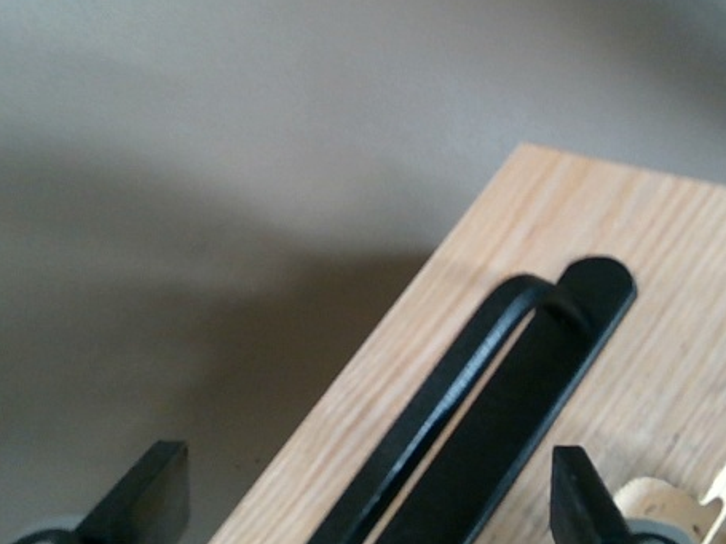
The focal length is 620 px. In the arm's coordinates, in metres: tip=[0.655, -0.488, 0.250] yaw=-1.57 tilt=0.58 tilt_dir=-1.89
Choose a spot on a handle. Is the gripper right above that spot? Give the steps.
Handle: pixel (503, 374)
Spot straight below the gripper: (163, 195)
Offset right in the picture ≈ 0.041 m
Offset up in the picture ≈ 0.004 m
Picture right, in the arm's axes = (cos(yaw), sin(yaw)) = (cos(-1.57), sin(-1.57)) = (0.001, -1.000)
Picture up, in the arm's axes = (-sin(yaw), cos(yaw)) = (1.000, 0.001)
Move = offset right * picture right + offset up * picture up = 0.041 * (0.001, -1.000) + 0.004 * (1.000, 0.001) = (0.004, -0.041) m
Target = tip + move = (0.655, -0.488) + (0.004, -0.041) = (0.659, -0.529) m
Distance to move = sqrt(0.004^2 + (-0.041)^2) = 0.041 m
Lined up (within 0.02 m)? 0.041 >= 0.02, so no
